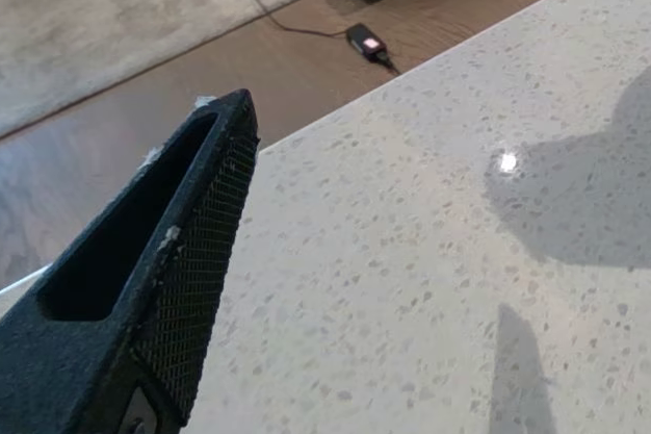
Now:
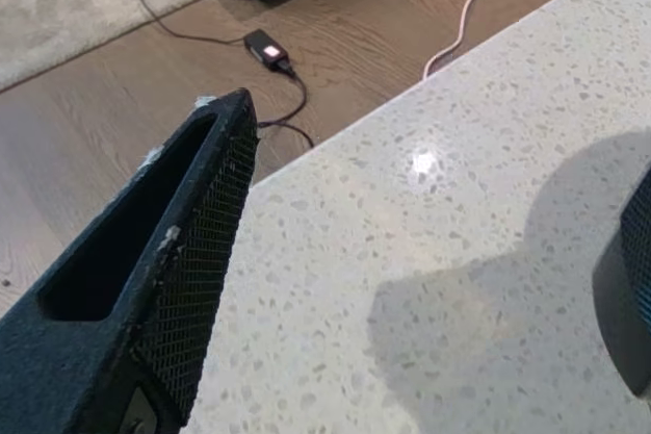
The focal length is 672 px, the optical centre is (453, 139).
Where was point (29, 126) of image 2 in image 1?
[156, 107]
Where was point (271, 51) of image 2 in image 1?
[371, 43]
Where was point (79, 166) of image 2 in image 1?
hidden
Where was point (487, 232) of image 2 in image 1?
[576, 121]
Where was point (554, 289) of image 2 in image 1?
[632, 164]
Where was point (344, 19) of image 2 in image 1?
[439, 14]
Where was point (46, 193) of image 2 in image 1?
hidden
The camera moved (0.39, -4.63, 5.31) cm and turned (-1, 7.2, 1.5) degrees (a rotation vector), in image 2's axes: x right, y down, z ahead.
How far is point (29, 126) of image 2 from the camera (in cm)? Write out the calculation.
Match in image 1: (156, 107)
Lens distortion: small
With the camera's turn undone = (156, 107) rotated by (1, -7.2, -1.5) degrees = (47, 102)
Disparity in y = 102 - 126 = -24 px
Pixels from centre = 102 - 139 = -37 px
Depth = (focal length * move down - pixels from centre * move ahead) / disparity = (672 * (-4.63) - (-37) * 5.31) / (-24) = (-3111.36 - (-196.47)) / (-24) = -2914.89 / (-24) = 121.5 cm
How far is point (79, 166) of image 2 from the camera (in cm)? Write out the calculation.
Match in image 1: hidden, so can't triangulate
Estimated depth ≈ 115.4 cm
